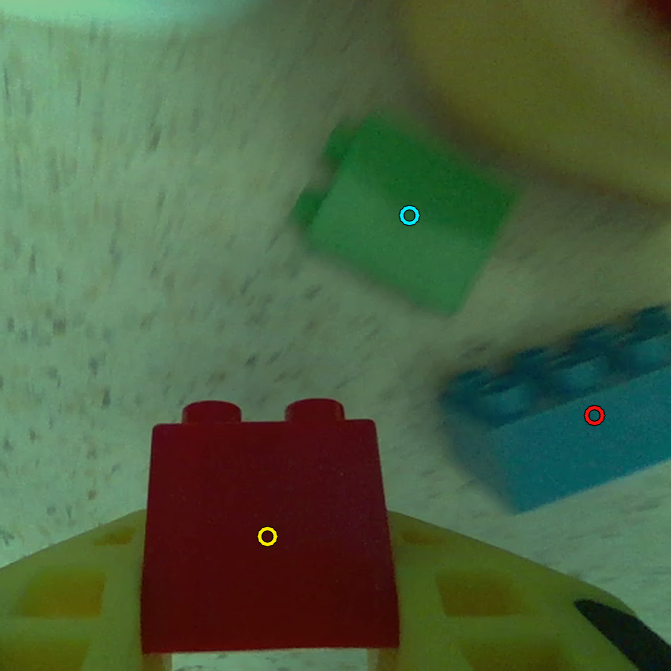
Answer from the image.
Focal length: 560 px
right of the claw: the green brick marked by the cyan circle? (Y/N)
Y
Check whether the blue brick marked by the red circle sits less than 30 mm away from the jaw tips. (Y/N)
N
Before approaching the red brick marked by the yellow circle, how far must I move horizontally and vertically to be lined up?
The offset is 1 mm to the left and 19 mm up.
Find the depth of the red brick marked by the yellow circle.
That's 69 mm.
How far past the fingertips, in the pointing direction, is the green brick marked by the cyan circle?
51 mm from the fingertips.
